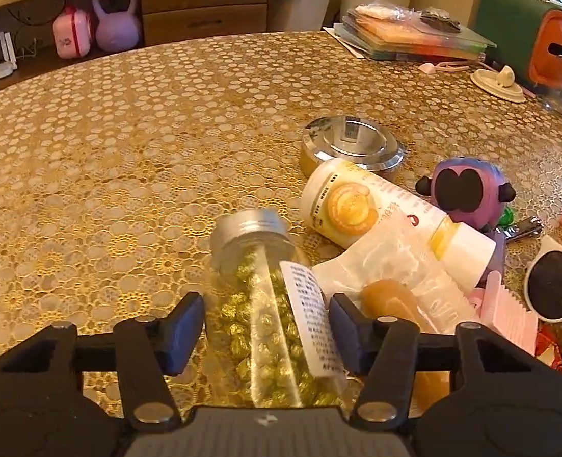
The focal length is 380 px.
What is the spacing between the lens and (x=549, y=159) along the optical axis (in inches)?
13.02

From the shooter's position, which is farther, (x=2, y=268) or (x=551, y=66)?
(x=551, y=66)

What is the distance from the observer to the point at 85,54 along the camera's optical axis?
1.226 meters

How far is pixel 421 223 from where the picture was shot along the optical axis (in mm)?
182

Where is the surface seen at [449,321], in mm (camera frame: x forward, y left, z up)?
(155, -75, -42)

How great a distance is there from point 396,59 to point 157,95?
325 mm

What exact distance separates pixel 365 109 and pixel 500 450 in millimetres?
350

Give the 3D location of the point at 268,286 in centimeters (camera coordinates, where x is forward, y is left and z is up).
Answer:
(14.3, 0.5, -2.2)

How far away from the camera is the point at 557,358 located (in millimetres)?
161

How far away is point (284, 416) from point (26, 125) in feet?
1.253

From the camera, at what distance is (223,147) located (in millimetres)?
296

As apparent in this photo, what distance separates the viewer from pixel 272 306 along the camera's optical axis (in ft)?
0.448

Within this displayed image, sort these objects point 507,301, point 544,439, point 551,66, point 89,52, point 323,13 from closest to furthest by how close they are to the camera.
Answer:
point 544,439, point 507,301, point 551,66, point 89,52, point 323,13

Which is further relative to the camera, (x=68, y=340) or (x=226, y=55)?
(x=226, y=55)

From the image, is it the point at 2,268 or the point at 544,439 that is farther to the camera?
the point at 2,268

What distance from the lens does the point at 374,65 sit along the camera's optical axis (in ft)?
1.487

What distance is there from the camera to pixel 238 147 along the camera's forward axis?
0.298 m

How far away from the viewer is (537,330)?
174 millimetres

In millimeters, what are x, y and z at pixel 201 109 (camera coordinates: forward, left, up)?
(337, 74, 110)

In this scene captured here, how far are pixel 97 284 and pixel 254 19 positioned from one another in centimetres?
145.5

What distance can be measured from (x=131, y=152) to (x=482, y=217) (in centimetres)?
26.1

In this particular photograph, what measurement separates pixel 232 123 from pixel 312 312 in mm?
229

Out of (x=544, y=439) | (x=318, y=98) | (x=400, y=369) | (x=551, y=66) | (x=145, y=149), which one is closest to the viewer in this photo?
(x=544, y=439)
